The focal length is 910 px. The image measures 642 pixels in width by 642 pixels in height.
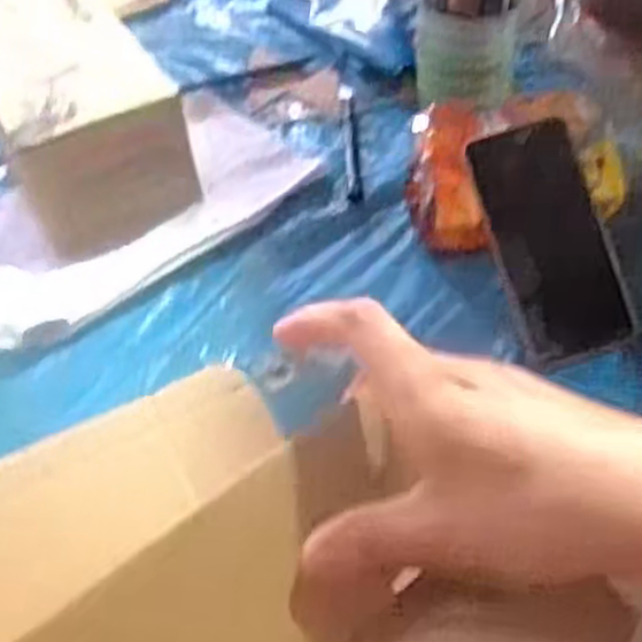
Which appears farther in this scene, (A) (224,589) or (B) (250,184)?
(B) (250,184)

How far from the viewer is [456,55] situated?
30.70 inches

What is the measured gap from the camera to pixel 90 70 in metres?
0.710

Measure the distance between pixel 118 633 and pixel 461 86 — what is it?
59.5cm

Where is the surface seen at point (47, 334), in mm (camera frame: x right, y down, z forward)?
(-192, 10, 644)

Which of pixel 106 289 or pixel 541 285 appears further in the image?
pixel 106 289

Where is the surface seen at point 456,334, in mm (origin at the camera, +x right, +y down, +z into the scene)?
(95, 10, 635)

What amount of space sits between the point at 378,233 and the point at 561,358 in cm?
18.2

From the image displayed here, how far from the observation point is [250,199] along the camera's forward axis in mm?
749

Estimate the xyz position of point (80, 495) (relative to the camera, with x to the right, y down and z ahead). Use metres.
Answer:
(-0.132, 0.096, 0.502)

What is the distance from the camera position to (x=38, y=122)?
2.191 ft

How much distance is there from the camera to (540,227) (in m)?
0.601

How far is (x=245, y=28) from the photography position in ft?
3.139

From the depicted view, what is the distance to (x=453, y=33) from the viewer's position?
779mm

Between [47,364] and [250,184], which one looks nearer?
[47,364]

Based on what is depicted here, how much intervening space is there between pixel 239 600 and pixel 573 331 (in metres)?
0.359

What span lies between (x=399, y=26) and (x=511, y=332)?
1.418 ft

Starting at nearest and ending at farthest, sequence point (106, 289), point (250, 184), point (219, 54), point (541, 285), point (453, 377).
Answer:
1. point (453, 377)
2. point (541, 285)
3. point (106, 289)
4. point (250, 184)
5. point (219, 54)

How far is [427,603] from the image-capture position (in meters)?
0.316

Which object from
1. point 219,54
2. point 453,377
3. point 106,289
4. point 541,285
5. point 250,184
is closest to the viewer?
point 453,377

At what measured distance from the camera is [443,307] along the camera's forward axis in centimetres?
64.8

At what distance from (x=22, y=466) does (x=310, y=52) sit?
21.38 inches

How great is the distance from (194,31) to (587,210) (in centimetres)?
52.2
